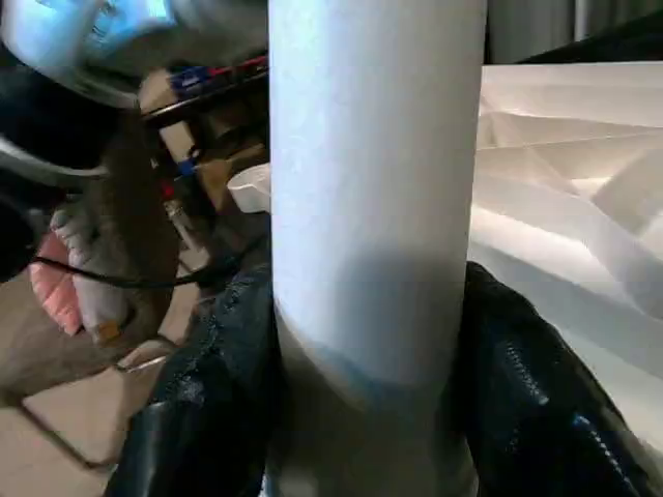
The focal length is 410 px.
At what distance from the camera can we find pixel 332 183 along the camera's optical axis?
0.068 metres

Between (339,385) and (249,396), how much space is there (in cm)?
1.7

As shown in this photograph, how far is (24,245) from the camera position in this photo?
0.265m

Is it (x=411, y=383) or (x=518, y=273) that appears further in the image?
(x=518, y=273)

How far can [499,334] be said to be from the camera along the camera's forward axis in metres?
0.072

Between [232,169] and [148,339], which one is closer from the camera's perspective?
[148,339]

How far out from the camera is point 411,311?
0.072 meters

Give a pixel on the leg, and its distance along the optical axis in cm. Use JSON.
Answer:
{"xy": [373, 186], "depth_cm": 6.6}

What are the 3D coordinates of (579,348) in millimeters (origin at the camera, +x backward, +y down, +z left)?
(-185, 45, -114)

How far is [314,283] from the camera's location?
7.2cm

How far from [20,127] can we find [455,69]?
0.235 meters

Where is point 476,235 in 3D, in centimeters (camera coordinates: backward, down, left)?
(-29.3, -1.1, -10.5)

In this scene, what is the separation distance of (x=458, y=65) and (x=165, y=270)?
102.6 centimetres

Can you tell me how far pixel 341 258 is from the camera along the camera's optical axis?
7.0 cm

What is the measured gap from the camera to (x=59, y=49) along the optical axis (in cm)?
19.0

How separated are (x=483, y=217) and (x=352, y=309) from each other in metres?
0.262

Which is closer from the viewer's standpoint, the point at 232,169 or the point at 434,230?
the point at 434,230

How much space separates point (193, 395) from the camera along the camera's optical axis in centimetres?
6.1
